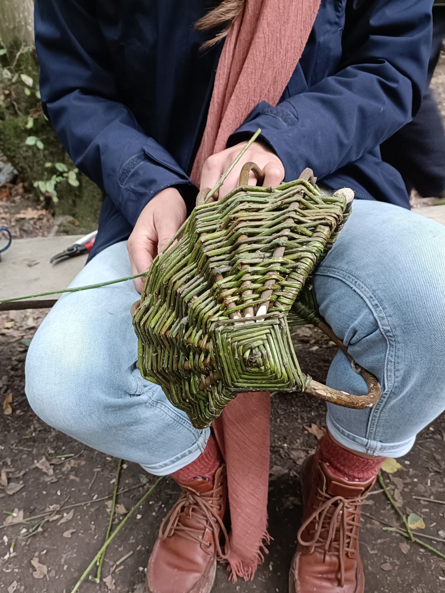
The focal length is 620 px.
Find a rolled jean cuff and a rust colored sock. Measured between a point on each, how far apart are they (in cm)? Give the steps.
Rolled jean cuff: at (368, 442), depth: about 89.5 cm
Rust colored sock: at (347, 461), depth: about 94.3 cm
Offset in the image plane: about 4.5 cm
Depth offset = 94.3 - 89.5 = 4.8 cm
Straight-line distance = sqrt(offset in the image plane^2 + depth offset^2) = sqrt(4.5^2 + 4.8^2) = 6.6 cm
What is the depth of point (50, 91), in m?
1.056
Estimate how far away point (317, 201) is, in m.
0.719
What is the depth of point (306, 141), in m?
0.877
